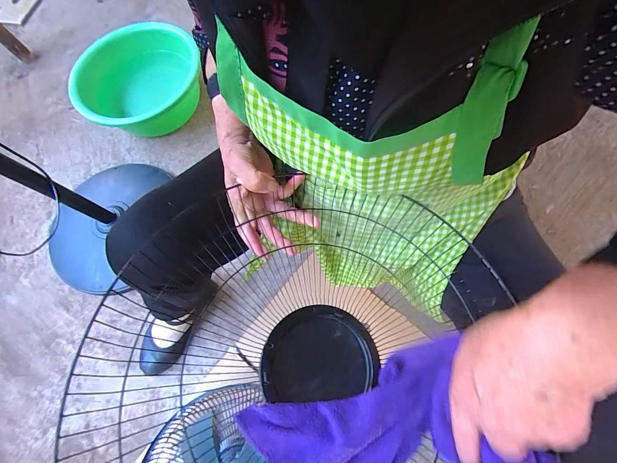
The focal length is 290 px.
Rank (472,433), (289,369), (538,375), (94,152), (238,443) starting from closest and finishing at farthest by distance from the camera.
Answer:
(538,375)
(472,433)
(289,369)
(238,443)
(94,152)

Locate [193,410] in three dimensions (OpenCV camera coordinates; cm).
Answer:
(-24.3, 37.7, 60.2)

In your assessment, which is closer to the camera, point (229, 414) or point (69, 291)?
point (229, 414)

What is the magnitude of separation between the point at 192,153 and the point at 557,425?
92.8 cm

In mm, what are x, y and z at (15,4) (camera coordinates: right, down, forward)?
(-1165, -902, 1135)

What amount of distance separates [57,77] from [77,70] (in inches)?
9.87

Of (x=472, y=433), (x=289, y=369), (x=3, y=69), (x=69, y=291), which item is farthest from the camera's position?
(x=3, y=69)

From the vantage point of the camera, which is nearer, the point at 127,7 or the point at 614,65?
the point at 614,65

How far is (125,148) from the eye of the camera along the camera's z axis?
35.20 inches

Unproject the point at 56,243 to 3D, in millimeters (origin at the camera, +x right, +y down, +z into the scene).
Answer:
(-654, 32, 741)

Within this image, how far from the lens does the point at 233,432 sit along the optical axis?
61.3 centimetres

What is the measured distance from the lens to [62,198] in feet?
1.953

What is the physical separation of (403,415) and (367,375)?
5.2 centimetres

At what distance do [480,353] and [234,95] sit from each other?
29.2cm

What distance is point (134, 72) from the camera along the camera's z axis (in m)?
0.907

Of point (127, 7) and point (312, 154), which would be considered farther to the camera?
point (127, 7)

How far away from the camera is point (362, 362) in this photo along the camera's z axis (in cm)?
30.5

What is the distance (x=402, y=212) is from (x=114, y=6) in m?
1.448

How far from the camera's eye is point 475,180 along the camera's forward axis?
0.239 metres

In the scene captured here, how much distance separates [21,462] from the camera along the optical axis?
62.6cm

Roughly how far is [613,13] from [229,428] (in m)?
0.777

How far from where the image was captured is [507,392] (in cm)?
19.5

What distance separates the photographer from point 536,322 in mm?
181
